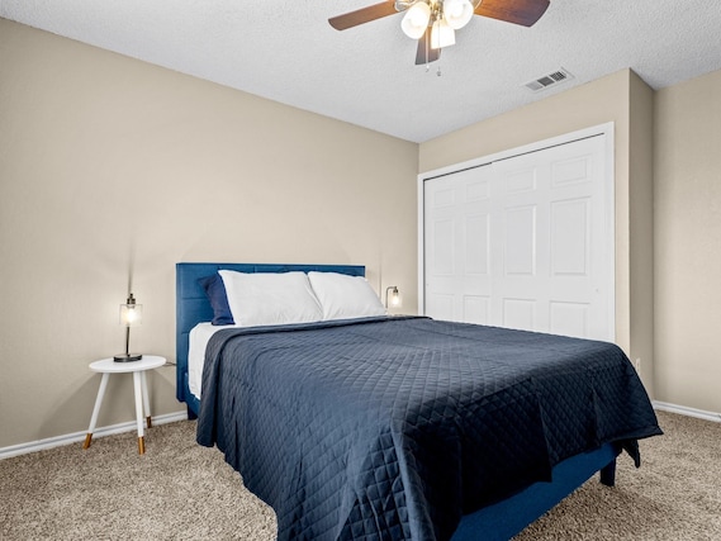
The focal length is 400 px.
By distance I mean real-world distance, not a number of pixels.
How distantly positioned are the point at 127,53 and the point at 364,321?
2408 mm

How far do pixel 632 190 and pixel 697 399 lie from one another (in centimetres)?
164

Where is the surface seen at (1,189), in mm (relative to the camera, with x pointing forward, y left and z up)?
(2271, 2045, 462)

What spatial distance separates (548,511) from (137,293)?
2.64 meters

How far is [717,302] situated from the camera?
118 inches

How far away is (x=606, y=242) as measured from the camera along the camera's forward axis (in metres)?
3.08

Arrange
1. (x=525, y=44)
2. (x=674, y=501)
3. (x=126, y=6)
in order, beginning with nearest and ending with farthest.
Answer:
(x=674, y=501) < (x=126, y=6) < (x=525, y=44)

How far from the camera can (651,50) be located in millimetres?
2739

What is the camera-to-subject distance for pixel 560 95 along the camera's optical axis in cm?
338

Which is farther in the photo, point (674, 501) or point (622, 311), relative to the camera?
point (622, 311)

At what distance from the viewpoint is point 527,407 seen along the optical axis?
1.38 meters

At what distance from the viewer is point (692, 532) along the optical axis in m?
1.62

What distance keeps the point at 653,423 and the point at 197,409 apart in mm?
2489

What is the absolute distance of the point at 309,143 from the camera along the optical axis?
365cm

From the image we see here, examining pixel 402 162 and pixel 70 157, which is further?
pixel 402 162

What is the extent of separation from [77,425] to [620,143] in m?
4.17

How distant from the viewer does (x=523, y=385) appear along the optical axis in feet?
4.63

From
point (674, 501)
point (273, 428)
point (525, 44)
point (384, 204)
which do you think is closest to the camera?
point (273, 428)

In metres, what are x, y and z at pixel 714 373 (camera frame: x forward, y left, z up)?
(3.01, -2.60, -0.75)

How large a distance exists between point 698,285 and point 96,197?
4.32 m

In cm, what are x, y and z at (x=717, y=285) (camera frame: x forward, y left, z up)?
(300, -262, -11)

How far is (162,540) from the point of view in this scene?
5.02ft

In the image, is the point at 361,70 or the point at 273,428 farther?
the point at 361,70
